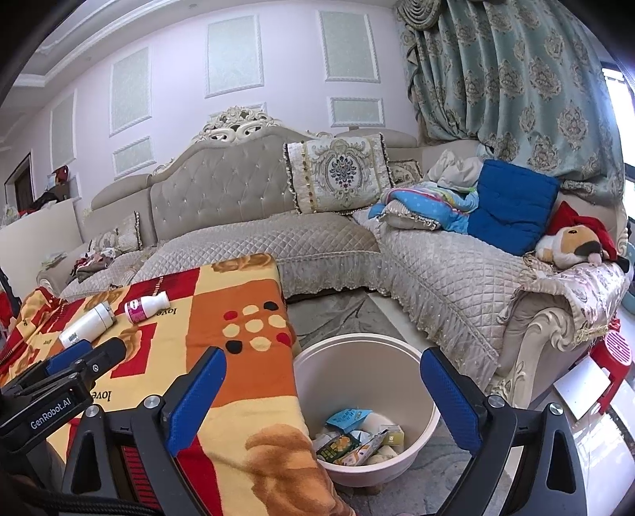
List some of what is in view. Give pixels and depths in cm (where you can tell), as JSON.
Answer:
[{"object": "plush toy", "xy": [576, 246]}, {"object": "pink label", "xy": [137, 310], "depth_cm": 41.5}, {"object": "red stool", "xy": [615, 357]}, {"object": "grey quilted corner sofa", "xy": [437, 270], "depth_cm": 78.6}, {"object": "blue pillow", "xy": [512, 206], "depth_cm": 75.2}, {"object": "cream bin", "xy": [390, 377], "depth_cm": 44.8}]

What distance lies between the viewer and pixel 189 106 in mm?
1368

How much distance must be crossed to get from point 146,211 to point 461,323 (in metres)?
2.075

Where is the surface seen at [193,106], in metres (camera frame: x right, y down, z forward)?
(-0.997, -1.386, 1.379)

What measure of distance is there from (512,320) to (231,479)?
0.664 metres

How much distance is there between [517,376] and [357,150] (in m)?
1.513

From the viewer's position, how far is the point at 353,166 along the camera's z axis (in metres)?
1.460

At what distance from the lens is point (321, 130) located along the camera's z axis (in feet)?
5.535

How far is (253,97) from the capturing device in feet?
4.794

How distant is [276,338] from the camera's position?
0.366 m

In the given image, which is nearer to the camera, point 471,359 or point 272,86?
point 471,359

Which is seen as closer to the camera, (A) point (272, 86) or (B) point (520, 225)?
(B) point (520, 225)

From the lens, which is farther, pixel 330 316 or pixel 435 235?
pixel 330 316

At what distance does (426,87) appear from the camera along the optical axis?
53.72 inches

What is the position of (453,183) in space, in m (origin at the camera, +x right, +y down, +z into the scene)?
(0.676, -0.500, 1.035)

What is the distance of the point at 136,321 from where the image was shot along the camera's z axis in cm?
42.2

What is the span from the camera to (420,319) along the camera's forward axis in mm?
880

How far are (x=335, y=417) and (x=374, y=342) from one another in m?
0.213
